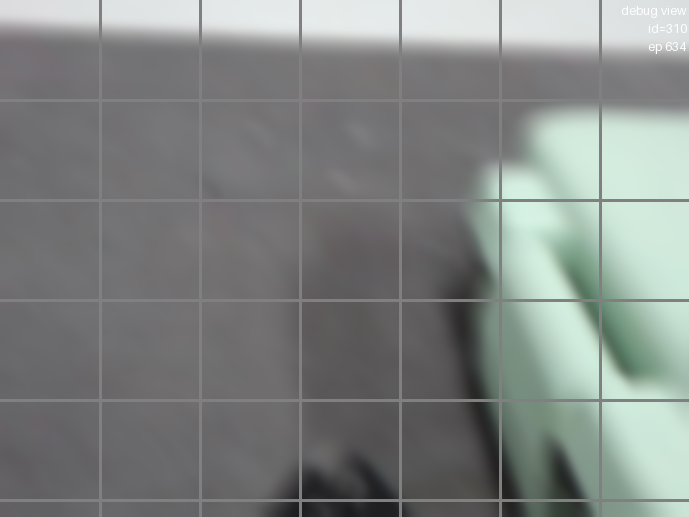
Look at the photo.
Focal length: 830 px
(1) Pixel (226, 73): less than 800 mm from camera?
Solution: Yes.
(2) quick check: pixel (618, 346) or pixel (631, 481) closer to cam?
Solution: Pixel (631, 481).
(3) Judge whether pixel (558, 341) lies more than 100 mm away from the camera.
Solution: Yes.
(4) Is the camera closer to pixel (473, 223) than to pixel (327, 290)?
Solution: Yes.
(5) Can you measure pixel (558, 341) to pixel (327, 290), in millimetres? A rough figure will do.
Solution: 156 mm.
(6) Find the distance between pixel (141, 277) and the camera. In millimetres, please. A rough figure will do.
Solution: 368 mm.
